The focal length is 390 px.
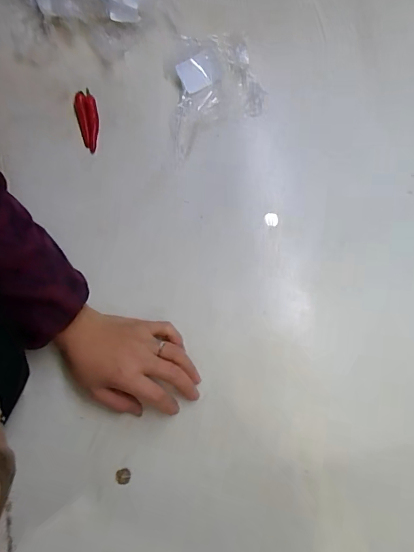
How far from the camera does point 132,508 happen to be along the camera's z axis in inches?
16.03

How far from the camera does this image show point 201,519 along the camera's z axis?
0.403 m

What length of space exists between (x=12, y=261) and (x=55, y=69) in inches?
12.84

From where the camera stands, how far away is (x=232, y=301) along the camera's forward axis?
0.465 meters

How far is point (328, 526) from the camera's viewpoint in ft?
1.307

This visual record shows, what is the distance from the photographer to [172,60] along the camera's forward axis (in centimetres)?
53.0

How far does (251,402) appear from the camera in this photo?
430 millimetres

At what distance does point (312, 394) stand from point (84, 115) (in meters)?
0.446

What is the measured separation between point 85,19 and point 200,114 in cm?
20.4

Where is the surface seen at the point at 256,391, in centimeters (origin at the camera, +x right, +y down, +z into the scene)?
(5.5, 12.8, 43.3)

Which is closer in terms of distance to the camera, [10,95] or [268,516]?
[268,516]

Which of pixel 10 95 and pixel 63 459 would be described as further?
pixel 10 95

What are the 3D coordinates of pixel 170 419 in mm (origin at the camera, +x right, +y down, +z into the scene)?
(-40, 156, 426)

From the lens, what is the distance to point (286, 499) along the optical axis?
0.404m

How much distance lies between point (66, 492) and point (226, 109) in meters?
0.493

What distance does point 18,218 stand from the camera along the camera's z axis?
39.1 cm

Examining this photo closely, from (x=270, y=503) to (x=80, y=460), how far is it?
0.659 feet

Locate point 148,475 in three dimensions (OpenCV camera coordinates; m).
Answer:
(-0.061, 0.210, 0.414)

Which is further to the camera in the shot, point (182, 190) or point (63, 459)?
point (182, 190)

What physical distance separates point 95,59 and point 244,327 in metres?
0.428

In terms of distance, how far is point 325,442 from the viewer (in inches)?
16.57
